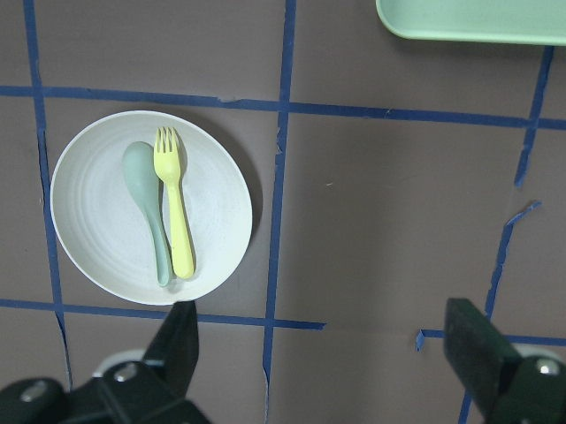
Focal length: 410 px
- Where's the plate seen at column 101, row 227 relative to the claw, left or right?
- Left.
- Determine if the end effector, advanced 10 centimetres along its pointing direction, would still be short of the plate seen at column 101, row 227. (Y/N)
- Y.
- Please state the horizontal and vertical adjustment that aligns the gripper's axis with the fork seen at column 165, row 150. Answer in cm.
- 14 centimetres left / 5 centimetres up.
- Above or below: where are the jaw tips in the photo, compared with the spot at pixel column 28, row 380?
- Above.
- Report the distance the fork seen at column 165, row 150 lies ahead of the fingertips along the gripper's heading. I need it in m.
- Roughly 0.25 metres.
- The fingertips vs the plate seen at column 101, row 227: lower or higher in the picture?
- Lower.
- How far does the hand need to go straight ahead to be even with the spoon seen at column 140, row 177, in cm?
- Roughly 25 centimetres.
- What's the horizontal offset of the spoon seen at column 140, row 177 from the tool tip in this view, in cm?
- 16 centimetres left.
